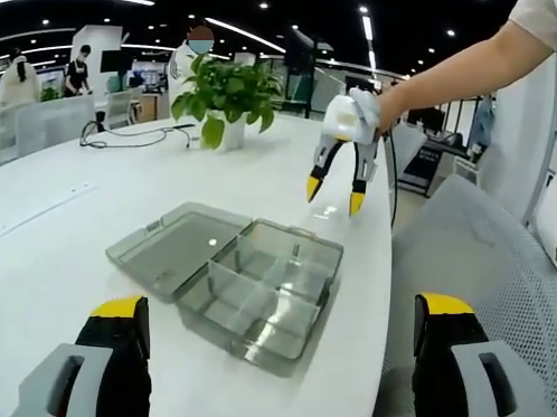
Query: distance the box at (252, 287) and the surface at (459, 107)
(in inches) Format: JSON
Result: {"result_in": 208}
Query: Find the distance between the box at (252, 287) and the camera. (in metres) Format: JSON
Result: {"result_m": 0.22}
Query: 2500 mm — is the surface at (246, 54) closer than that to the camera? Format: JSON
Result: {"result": false}
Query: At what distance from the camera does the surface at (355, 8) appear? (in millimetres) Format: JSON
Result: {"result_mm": 2856}
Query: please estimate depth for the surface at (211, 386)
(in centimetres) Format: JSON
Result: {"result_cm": 15}
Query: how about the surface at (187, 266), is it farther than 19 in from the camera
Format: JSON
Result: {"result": false}
